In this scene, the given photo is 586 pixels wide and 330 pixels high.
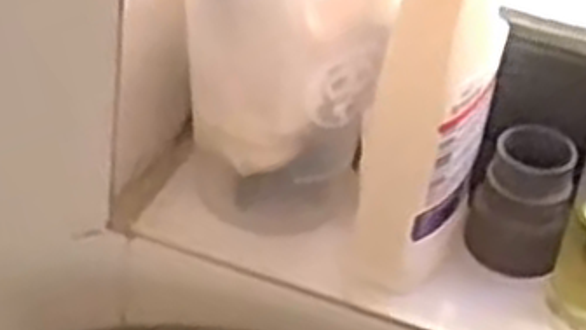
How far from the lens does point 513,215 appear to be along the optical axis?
0.601 m

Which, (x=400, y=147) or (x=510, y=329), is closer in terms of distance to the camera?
(x=400, y=147)

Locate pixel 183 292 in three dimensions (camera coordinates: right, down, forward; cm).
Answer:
(-5.3, 6.2, 62.0)

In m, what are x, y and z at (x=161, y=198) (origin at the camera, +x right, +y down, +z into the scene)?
(-0.066, 0.016, 0.638)

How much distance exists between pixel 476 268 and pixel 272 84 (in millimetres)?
145

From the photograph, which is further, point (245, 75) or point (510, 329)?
point (510, 329)

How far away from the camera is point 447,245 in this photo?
0.627 metres

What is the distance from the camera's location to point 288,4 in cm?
54.1

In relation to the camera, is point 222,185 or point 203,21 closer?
point 203,21

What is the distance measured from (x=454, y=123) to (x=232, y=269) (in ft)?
0.450

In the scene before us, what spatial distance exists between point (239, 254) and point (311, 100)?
0.092 metres

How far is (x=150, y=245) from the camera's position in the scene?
61.8cm

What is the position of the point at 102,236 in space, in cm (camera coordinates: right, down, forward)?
(-9.4, 3.5, 62.9)

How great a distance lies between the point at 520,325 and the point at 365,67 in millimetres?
157

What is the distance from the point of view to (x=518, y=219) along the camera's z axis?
23.62 inches

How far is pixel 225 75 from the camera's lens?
0.574 meters

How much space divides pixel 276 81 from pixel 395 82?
56 mm

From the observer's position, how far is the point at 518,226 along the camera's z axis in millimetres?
601

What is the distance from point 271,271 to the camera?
0.611m

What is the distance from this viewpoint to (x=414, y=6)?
518 mm

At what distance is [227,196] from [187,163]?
3.3 centimetres
